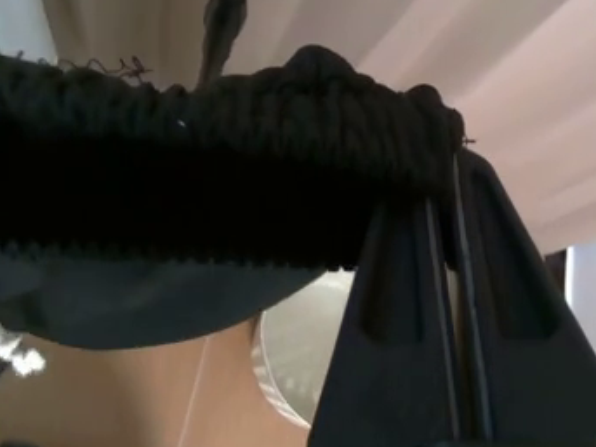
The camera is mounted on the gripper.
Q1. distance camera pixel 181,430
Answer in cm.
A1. Around 114.4 centimeters.

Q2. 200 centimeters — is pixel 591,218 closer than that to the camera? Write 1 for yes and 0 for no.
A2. 1

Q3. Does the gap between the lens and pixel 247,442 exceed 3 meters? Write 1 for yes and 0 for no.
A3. 0

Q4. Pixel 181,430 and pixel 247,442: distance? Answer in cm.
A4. Looks like 13.0 centimeters.

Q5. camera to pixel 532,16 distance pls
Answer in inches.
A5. 25.5 inches from the camera.

